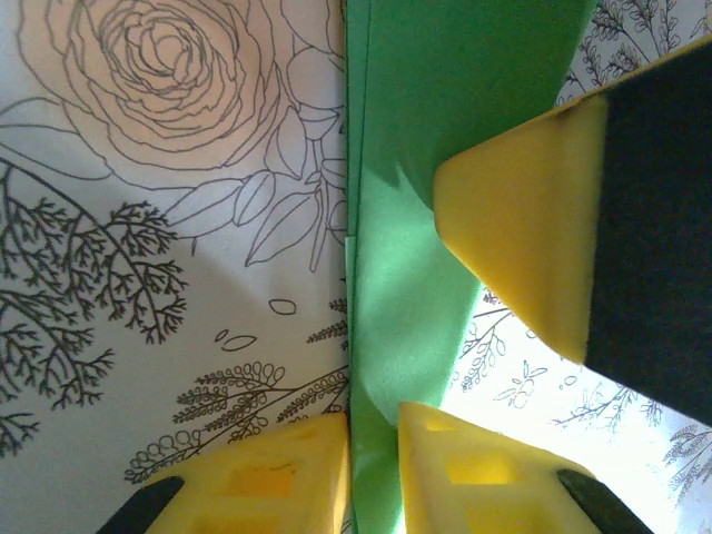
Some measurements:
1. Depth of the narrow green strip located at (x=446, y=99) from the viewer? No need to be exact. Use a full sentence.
The range from the camera to the narrow green strip located at (x=446, y=99) is 3 inches.
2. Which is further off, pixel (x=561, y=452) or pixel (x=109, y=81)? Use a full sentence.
When pixel (x=561, y=452) and pixel (x=109, y=81) are compared by camera distance, the farther is pixel (x=561, y=452).
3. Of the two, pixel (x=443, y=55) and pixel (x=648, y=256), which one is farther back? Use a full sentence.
Depth comparison of pixel (x=443, y=55) and pixel (x=648, y=256): the farther is pixel (x=443, y=55).
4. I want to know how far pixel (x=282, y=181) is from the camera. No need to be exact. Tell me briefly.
In camera coordinates, pixel (x=282, y=181) has a depth of 3 inches.
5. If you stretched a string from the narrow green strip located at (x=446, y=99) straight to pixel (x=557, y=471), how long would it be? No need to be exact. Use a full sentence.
The segment joining the narrow green strip located at (x=446, y=99) and pixel (x=557, y=471) has a length of 3 inches.
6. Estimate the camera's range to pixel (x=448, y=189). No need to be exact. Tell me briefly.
The distance from the camera to pixel (x=448, y=189) is 3 inches.
